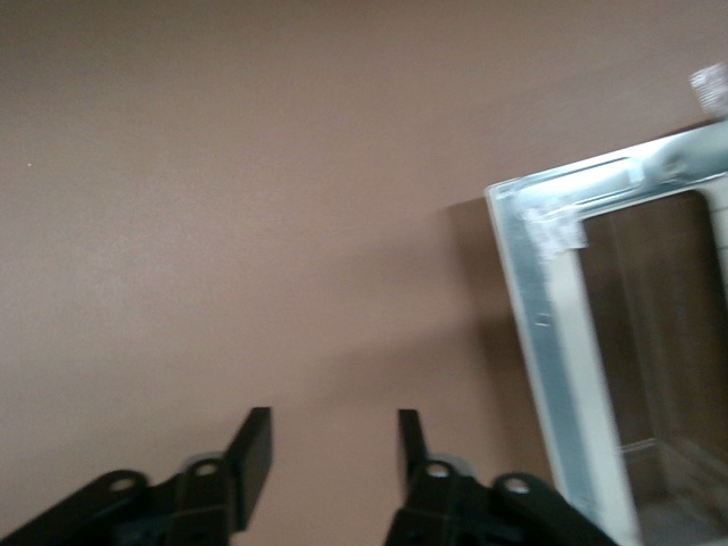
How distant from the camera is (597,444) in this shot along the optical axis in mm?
265

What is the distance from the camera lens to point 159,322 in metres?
0.289

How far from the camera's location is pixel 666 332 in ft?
1.011

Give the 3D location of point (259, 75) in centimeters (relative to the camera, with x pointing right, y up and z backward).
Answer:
(-7.1, 12.8, -28.1)

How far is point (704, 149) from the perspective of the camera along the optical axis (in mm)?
273

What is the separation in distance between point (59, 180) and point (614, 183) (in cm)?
34.9

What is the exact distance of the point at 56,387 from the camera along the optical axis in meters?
0.288

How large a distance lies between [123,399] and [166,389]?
3.0 centimetres

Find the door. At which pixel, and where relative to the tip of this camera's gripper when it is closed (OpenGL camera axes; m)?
(568,375), offset (0.128, -0.007, -0.104)

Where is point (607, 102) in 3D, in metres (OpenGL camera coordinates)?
(0.162, 0.116, -0.295)

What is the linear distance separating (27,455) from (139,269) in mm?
147

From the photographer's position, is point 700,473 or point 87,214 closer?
point 87,214

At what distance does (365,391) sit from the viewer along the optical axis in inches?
11.83

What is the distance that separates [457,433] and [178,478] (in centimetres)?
23.7

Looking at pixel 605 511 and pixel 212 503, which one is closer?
pixel 212 503

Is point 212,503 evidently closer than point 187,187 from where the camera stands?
Yes

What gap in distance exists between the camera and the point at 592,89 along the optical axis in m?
0.294

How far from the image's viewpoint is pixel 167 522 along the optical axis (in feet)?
0.266
